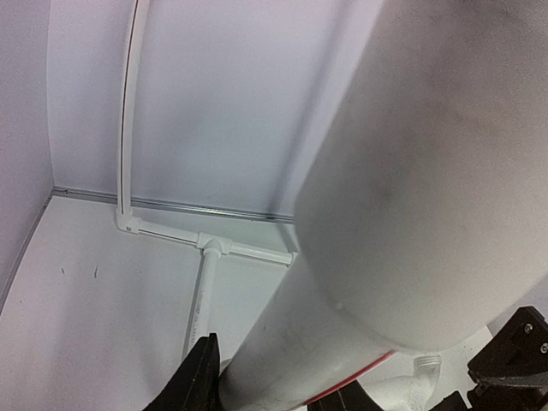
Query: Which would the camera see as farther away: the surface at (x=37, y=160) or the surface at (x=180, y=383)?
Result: The surface at (x=37, y=160).
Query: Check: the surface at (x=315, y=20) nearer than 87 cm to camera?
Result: Yes.
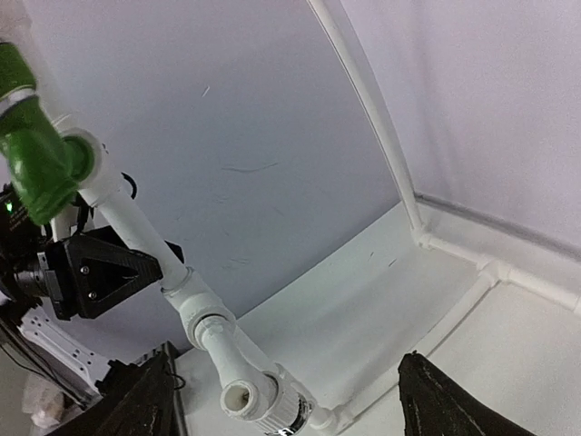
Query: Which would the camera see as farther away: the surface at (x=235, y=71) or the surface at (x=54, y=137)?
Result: The surface at (x=235, y=71).
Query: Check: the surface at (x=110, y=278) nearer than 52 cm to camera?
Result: Yes.
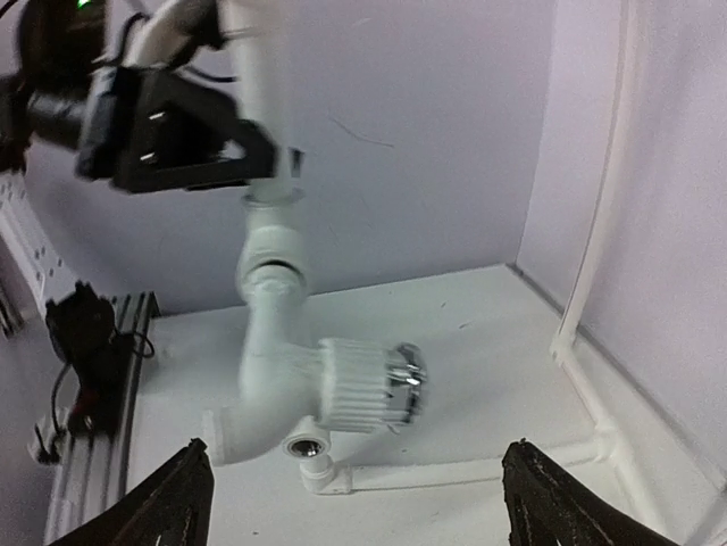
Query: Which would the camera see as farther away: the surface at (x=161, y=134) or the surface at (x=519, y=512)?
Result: The surface at (x=161, y=134).
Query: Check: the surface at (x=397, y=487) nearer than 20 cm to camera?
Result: No.
